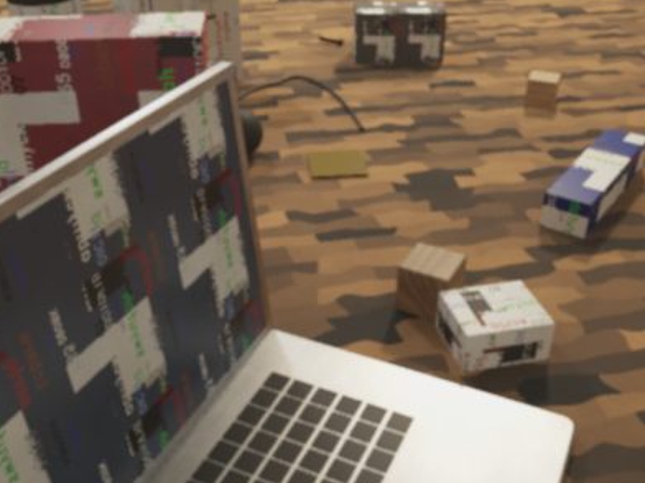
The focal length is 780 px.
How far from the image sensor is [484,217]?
800mm

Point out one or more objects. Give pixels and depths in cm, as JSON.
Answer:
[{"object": "box", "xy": [593, 183], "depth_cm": 78.3}]

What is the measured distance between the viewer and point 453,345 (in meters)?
0.611

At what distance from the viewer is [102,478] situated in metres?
0.449

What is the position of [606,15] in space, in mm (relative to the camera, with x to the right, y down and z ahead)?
(503, -402, 1411)

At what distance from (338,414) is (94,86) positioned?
0.296 m

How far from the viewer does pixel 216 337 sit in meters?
0.545

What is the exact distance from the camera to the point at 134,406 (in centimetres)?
46.7

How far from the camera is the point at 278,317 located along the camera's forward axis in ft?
2.151

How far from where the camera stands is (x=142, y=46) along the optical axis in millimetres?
556

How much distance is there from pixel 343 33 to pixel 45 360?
1039mm

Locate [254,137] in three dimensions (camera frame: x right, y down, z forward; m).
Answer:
(-0.079, -0.119, 0.890)

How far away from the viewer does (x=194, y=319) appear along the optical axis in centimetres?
51.7
